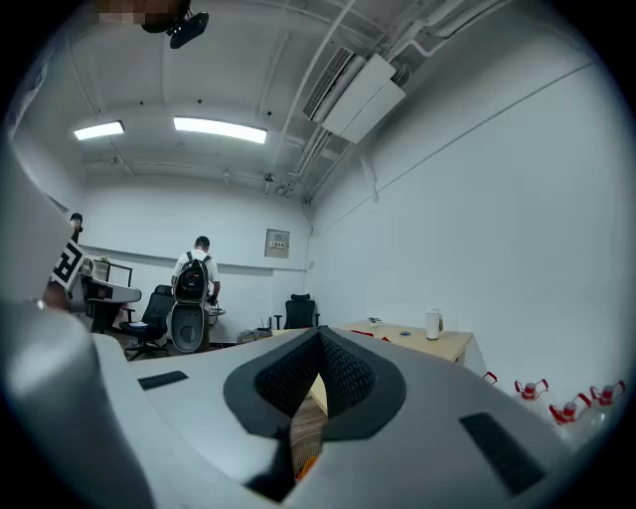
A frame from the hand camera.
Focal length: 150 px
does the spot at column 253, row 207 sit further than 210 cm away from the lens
Yes.
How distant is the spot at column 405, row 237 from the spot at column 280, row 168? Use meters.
Best guess: 2.486 m.
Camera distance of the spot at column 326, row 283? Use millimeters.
I'd estimate 2384 mm.
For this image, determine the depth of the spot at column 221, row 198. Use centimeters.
About 245.1 cm.
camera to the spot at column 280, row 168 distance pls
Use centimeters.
It's roughly 257.1 cm from the lens.
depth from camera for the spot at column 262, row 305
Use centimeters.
The spot at column 262, row 305 sits about 250.6 cm away.
